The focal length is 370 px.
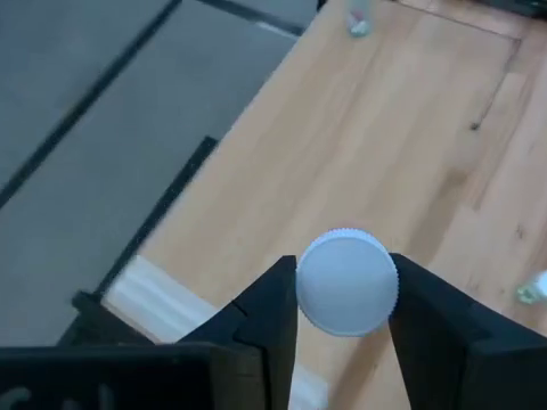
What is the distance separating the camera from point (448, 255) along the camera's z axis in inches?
16.32

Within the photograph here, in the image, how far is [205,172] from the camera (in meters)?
0.351

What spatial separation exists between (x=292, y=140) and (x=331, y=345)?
0.755 ft

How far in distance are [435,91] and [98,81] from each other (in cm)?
177.5

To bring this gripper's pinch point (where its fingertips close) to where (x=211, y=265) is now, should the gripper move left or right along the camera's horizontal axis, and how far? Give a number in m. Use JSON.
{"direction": "left", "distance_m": 0.071}

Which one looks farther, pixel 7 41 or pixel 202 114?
pixel 7 41

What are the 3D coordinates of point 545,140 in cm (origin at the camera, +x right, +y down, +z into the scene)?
(34.6, -8.2, 43.9)

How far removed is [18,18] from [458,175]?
8.451ft

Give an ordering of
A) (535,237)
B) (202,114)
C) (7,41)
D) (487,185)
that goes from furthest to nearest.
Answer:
(7,41) → (202,114) → (487,185) → (535,237)

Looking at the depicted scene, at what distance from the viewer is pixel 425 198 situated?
446 millimetres

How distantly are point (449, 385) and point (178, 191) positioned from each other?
2.805 ft

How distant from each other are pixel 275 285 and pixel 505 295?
0.404 metres

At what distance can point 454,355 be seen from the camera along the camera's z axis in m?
0.062

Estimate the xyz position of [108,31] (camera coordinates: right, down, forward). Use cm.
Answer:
(-84.5, -89.7, 197.4)

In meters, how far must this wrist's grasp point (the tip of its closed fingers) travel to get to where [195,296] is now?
0.223

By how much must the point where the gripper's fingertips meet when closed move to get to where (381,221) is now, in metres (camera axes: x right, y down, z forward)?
(0.114, 0.000, 0.339)

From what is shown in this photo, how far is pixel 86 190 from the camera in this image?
161.1 cm

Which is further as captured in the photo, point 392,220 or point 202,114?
point 202,114

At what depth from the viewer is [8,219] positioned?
1640 mm

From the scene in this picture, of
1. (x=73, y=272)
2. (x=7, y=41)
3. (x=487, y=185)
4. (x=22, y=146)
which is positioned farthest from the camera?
(x=7, y=41)

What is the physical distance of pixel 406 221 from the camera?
0.440 meters

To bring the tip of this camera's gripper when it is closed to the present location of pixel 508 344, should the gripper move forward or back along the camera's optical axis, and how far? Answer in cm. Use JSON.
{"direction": "back", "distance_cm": 5.3}

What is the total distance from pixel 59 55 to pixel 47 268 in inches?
44.98

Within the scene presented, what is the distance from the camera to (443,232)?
425mm

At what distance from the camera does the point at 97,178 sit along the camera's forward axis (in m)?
1.622

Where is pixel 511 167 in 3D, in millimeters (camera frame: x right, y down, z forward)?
(297, -47, 436)

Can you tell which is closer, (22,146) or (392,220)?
(392,220)
